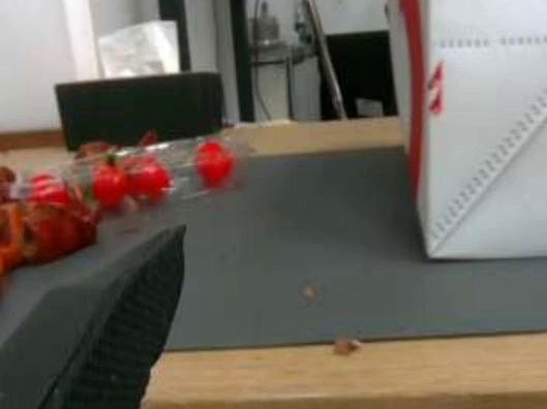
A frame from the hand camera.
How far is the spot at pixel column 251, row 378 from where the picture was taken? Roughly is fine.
22 cm.
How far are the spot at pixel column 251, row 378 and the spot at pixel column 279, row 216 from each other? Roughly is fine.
About 20 cm.
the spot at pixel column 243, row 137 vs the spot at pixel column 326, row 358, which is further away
The spot at pixel column 243, row 137 is more distant.
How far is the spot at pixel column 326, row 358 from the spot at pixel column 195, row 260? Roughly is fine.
Around 15 cm, point to point.
